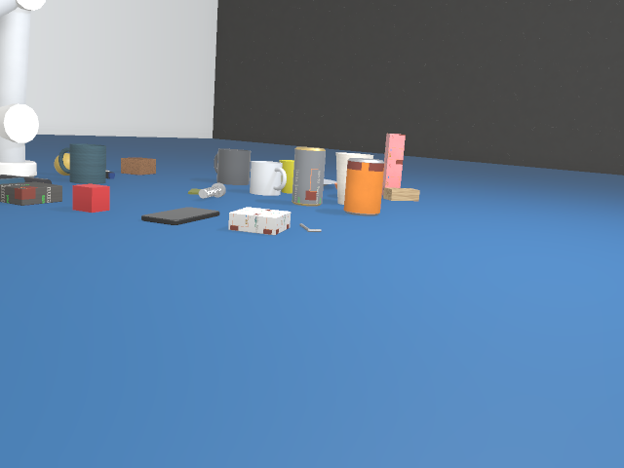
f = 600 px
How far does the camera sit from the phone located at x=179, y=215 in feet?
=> 3.2 feet
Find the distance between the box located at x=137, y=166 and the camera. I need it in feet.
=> 5.5 feet
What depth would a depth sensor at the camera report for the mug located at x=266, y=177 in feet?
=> 4.6 feet
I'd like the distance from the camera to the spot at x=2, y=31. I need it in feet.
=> 4.5 feet
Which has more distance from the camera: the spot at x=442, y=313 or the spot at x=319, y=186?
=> The spot at x=319, y=186
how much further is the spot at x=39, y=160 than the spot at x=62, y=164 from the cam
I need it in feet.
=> 1.6 feet
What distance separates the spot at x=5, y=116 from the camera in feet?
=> 4.5 feet
